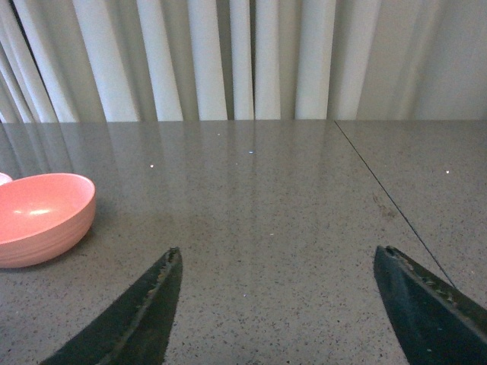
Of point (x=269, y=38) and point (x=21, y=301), point (x=269, y=38) is higher.
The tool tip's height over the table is 16 centimeters.
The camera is 23 centimeters above the table.
